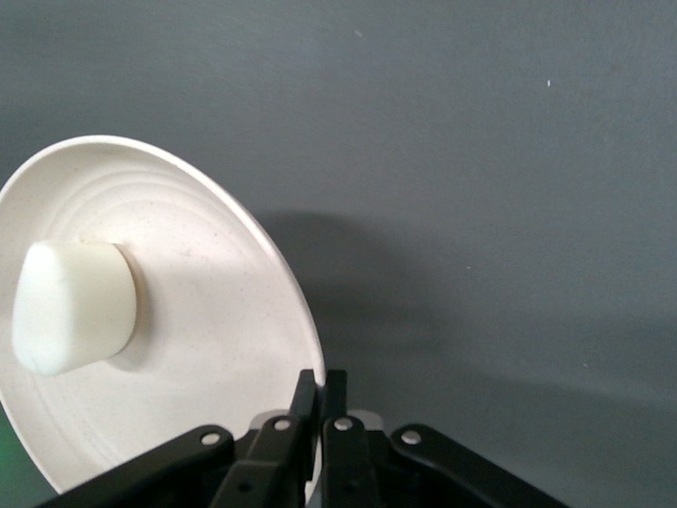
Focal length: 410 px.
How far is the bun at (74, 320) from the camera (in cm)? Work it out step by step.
Real size ≈ 5.3 cm
Endpoints: (73, 368), (76, 243)
Apparent size = √((76 - 73)² + (368 - 243)²) = 125 px
Distance from the camera = focal length × real size / apparent size = 410 × 5.3 / 125 = 17.4 cm
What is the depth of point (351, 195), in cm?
25.6
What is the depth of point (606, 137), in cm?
21.9
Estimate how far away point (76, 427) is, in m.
0.208
